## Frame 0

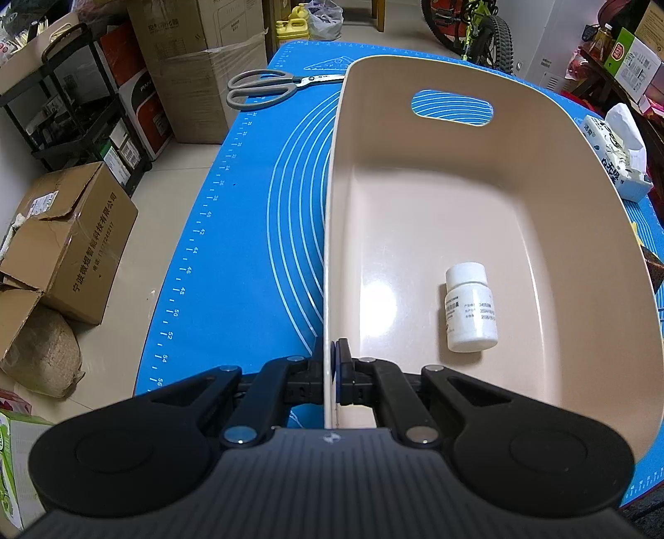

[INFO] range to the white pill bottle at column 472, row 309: 8 in
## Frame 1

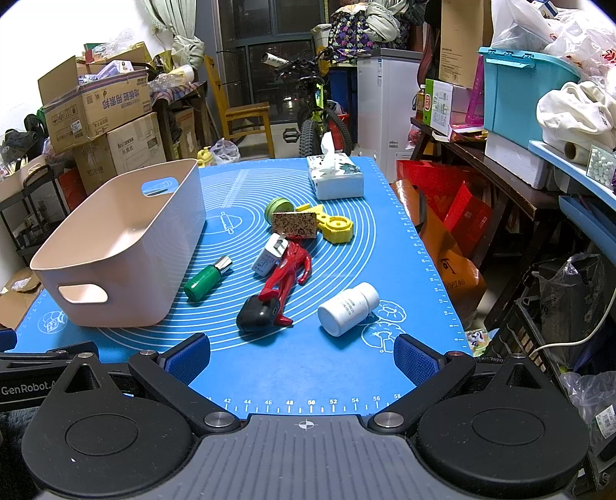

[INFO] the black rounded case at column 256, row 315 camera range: 12 in
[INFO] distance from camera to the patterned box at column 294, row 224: 15 in
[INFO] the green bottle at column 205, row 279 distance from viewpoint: 14 in
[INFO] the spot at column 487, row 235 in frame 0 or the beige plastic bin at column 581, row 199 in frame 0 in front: the beige plastic bin at column 581, row 199 in frame 0
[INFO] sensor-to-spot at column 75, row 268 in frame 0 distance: 22 in
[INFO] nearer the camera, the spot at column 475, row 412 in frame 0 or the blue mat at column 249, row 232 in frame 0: the spot at column 475, row 412 in frame 0
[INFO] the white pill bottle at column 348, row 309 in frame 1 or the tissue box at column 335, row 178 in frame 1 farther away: the tissue box
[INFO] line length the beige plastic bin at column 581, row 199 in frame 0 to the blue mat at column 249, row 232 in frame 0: 11 in
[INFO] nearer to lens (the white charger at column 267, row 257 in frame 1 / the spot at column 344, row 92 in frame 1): the white charger at column 267, row 257 in frame 1
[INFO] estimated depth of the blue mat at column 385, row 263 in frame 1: 15 in
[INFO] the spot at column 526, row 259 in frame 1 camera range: 26 in
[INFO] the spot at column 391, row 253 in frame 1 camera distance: 16 in
